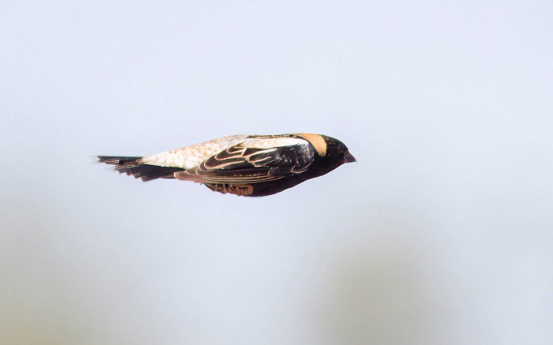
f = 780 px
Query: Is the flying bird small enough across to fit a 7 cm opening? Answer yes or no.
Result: yes
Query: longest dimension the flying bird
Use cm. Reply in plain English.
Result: Approximately 16.5 cm.
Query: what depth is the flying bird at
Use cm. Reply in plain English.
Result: About 49.8 cm from the camera.
